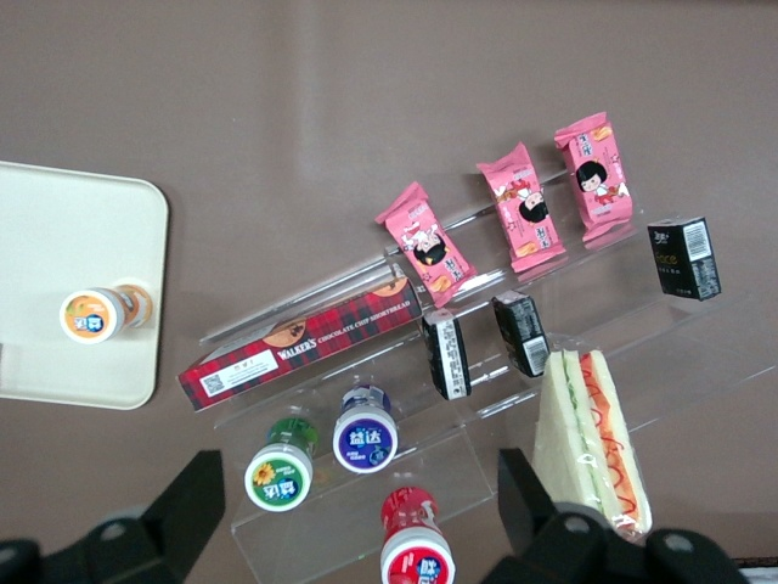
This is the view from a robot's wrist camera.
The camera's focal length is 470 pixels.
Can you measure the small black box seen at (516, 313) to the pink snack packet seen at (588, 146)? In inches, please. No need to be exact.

about 8 inches

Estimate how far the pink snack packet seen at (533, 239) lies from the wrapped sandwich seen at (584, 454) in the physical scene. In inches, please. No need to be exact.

about 9 inches

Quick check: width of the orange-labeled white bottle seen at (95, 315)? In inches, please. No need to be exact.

about 2 inches

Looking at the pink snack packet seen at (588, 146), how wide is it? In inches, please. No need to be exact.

about 2 inches

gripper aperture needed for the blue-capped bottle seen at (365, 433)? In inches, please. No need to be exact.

about 2 inches

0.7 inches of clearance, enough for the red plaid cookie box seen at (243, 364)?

nope

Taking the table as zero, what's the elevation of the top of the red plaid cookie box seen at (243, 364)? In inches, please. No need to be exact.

about 4 inches

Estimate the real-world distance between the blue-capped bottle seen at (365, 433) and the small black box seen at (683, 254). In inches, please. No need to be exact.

about 13 inches

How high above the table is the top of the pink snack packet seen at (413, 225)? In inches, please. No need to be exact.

about 3 inches

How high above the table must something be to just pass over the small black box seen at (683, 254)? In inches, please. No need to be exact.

about 6 inches

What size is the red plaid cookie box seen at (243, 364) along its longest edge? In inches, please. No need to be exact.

about 9 inches

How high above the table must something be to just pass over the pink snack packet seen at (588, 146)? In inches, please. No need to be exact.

about 3 inches

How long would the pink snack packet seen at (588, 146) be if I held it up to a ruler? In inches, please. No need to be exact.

about 5 inches

